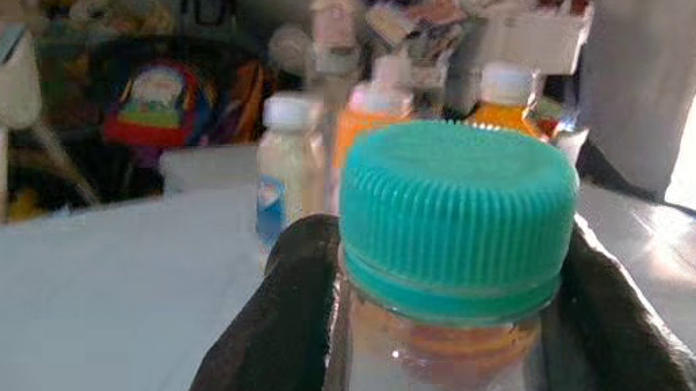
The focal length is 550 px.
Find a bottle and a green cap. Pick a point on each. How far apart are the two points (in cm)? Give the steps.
Bottle: at (290, 160), depth ≈ 38.4 cm
Green cap: at (457, 211), depth ≈ 6.1 cm
Difference in the image plane ≈ 8.3 cm
Depth difference = 38.4 - 6.1 = 32.3 cm
Total distance = sqrt(difference in the image plane^2 + depth difference^2) = sqrt(8.3^2 + 32.3^2) = 33.3 cm
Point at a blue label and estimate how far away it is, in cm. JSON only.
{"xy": [270, 196], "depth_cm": 39.1}
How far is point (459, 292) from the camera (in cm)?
6.5
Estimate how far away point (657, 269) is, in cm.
55.2
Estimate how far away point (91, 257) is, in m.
0.450
